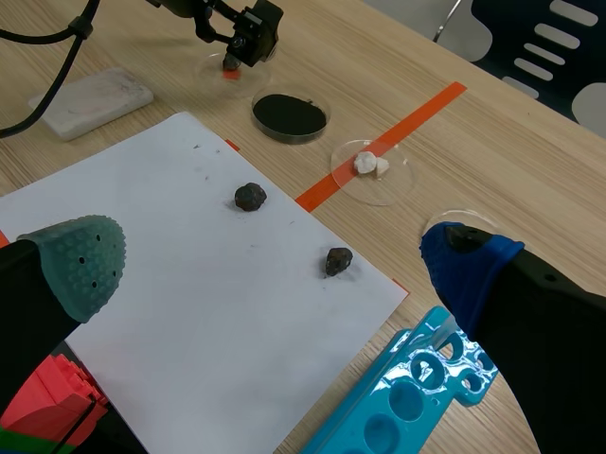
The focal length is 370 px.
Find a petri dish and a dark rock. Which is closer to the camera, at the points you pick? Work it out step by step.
Petri dish: at (388, 189), depth ≈ 37.7 cm
Dark rock: at (339, 257), depth ≈ 30.3 cm
Compare the depths: 30.3 < 37.7
Closer to the camera: dark rock
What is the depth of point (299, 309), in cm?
29.4
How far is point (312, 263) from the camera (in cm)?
31.8
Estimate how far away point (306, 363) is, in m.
0.271
